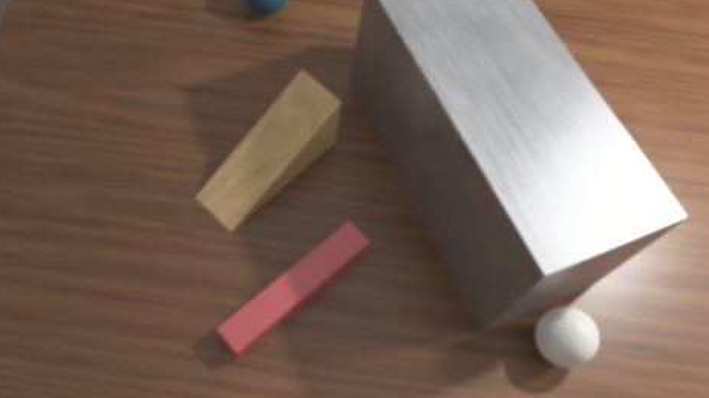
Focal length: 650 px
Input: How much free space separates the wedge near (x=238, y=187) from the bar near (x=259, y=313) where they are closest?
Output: 6 centimeters
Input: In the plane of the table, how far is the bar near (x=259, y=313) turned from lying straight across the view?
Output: 43°
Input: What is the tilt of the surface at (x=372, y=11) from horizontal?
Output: 90°
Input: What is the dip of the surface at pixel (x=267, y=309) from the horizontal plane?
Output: 0°
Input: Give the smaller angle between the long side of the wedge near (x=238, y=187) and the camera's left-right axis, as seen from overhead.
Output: 47°
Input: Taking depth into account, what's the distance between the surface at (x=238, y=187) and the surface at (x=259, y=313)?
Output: 11 centimeters
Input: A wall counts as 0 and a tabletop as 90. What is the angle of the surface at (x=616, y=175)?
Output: 90°
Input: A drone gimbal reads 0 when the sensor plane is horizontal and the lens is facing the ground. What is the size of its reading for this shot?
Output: 27°
